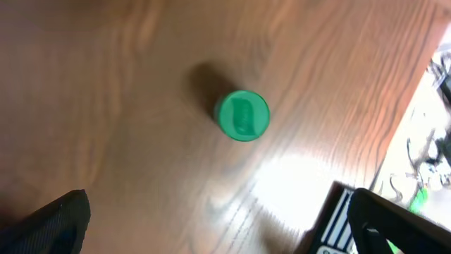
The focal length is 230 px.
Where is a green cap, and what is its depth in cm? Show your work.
Pixel: (243, 113)
Edge pixels: (216, 116), (269, 116)
Size in pixels = 269 - 216 = 53 px
True size ≈ 6.7 cm
Depth = focal length × true size / size in pixels = 230 × 6.7 / 53 = 29.1 cm
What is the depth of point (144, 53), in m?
0.34
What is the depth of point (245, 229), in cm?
39.7
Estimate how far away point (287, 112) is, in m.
0.38
